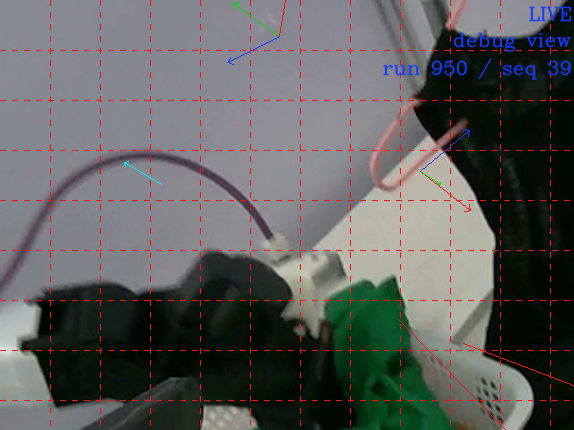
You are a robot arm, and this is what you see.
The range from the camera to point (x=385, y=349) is 62.7cm.
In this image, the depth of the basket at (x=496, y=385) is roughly 57.9cm.
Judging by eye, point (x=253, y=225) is 103.6cm from the camera.
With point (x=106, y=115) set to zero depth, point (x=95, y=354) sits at -40.2cm.
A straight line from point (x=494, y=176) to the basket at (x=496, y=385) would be 17.9cm long.
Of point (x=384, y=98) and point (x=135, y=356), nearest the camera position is point (x=135, y=356).
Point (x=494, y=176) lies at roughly 54.6cm from the camera.
